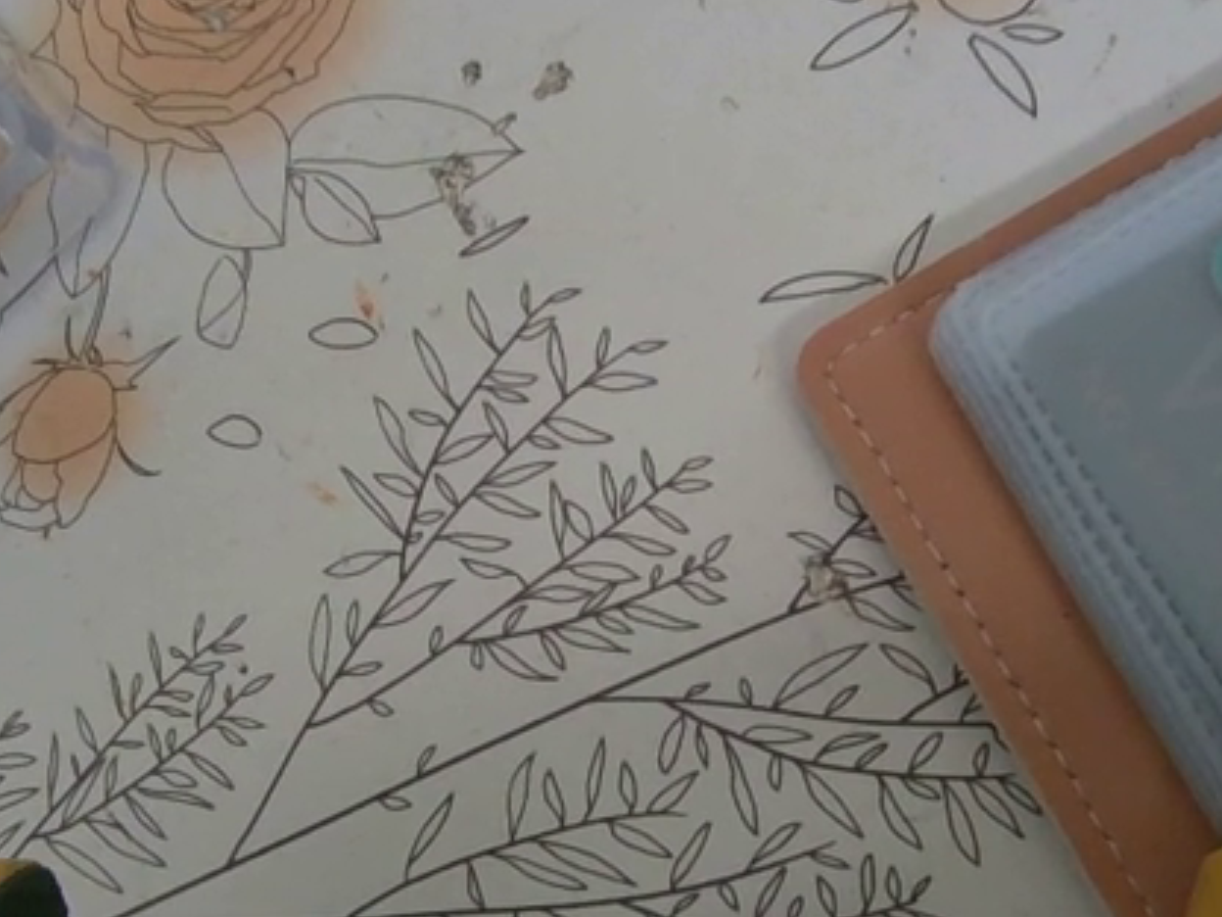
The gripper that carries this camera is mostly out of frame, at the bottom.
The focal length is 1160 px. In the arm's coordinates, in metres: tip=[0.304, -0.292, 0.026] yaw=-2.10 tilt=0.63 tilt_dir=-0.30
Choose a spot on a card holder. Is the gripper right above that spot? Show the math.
Card holder: pixel (1009, 659)
Spot straight below the gripper: (652, 879)
Offset right in the image ~ 0.034 m
Offset up in the image ~ 0.021 m
Image right, in the arm's axes = (cos(yaw), sin(yaw)) = (cos(-2.10), sin(-2.10)) = (-0.505, -0.863)
Image up, in the arm's axes = (-sin(yaw), cos(yaw)) = (0.863, -0.505)
Move = offset right * image right + offset up * image up = 0.034 * (-0.505, -0.863) + 0.021 * (0.863, -0.505) = (0.001, -0.040) m
New position = tip + move = (0.304, -0.292) + (0.001, -0.040) = (0.305, -0.332) m
Length of the move = sqrt(0.001**2 + (-0.040)**2) = 0.040 m
Lined up (within 0.02 m)? 0.040 >= 0.02, so no
